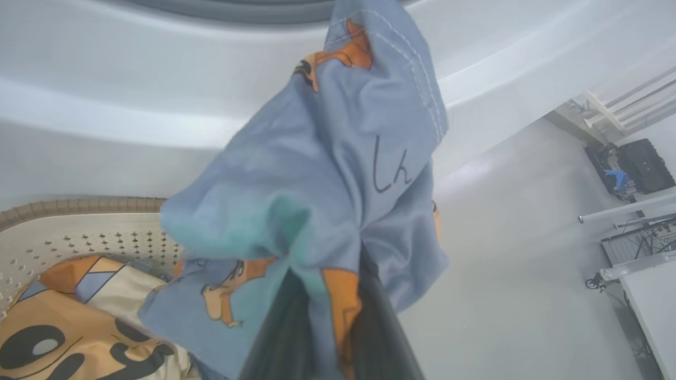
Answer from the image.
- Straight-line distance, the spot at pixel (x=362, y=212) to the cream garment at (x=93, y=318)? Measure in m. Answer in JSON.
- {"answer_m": 0.291}
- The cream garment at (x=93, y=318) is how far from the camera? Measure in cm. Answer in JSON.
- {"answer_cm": 23.3}
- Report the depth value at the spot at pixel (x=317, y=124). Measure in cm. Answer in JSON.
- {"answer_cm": 9.3}
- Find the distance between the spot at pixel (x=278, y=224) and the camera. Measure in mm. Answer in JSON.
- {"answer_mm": 79}
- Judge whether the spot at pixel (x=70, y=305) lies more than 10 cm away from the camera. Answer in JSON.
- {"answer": true}
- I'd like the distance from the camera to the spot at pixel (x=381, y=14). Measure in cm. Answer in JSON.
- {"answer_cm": 10.4}
